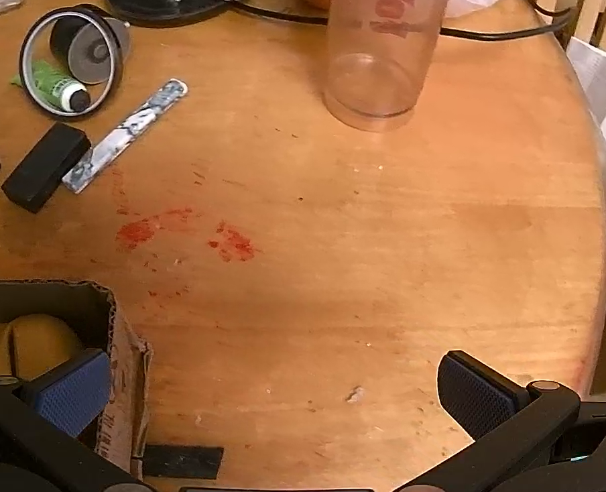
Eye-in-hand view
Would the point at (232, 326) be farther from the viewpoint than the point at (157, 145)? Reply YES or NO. NO
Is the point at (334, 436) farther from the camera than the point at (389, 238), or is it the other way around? the point at (389, 238)
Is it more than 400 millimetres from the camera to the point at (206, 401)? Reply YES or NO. NO
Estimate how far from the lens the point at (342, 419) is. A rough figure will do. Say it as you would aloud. two hundred fifty-nine millimetres
